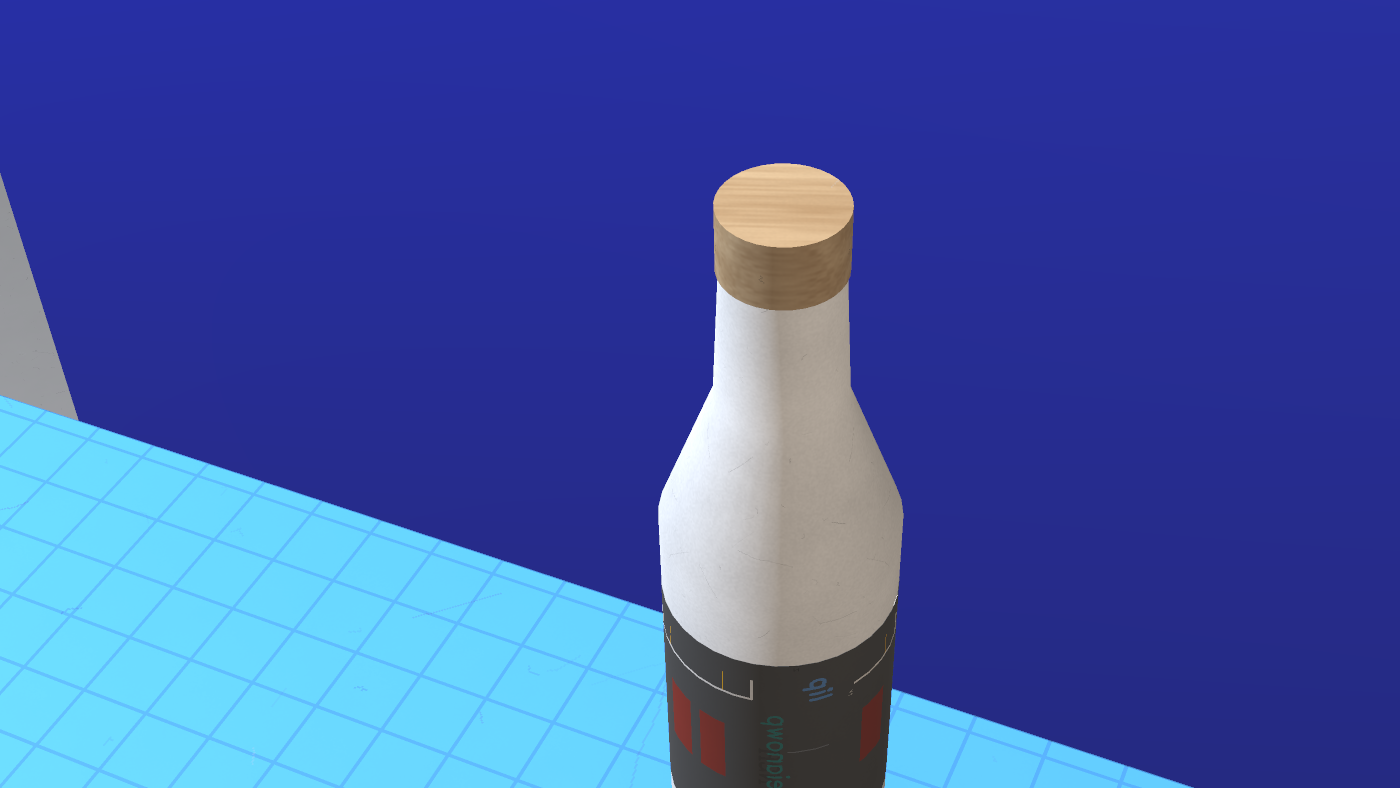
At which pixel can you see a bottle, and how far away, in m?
[780, 514], 0.451 m

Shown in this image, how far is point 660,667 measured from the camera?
0.625 metres

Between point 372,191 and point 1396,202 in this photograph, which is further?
point 372,191

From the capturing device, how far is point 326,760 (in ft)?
1.969

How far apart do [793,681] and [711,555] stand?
0.042 meters

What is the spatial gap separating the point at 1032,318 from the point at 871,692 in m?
0.482

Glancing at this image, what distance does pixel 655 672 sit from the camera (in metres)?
0.623

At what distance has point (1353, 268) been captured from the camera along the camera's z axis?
0.858 meters

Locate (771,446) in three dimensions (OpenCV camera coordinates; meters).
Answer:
(0.016, 0.012, 0.444)

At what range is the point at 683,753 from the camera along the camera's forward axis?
0.521 m

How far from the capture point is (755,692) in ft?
1.582

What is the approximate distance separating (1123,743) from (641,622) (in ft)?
1.836

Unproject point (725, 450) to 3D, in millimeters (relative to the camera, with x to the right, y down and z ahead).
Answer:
(6, 13, 450)

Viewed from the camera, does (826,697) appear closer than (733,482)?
No

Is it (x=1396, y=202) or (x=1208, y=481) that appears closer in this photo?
(x=1396, y=202)

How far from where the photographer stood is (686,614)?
479 mm

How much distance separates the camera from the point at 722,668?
1.579 feet

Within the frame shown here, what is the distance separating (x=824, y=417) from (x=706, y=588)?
53mm
